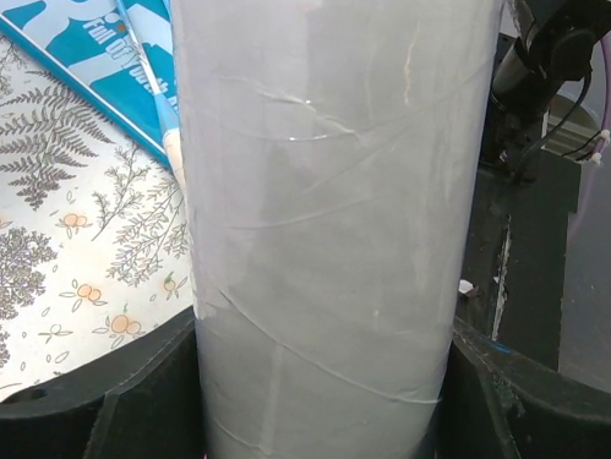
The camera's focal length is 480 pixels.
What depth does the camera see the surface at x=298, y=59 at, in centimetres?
I'd estimate 7.1 centimetres.
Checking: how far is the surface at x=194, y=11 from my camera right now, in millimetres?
77 millimetres, roughly.
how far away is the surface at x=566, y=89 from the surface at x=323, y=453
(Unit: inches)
22.0 inches
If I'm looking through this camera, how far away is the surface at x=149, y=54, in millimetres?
Roughly 441 millimetres.
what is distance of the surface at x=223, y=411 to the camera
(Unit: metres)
The surface at x=223, y=411 sits about 0.100 metres away.
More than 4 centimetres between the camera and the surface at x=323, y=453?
Yes
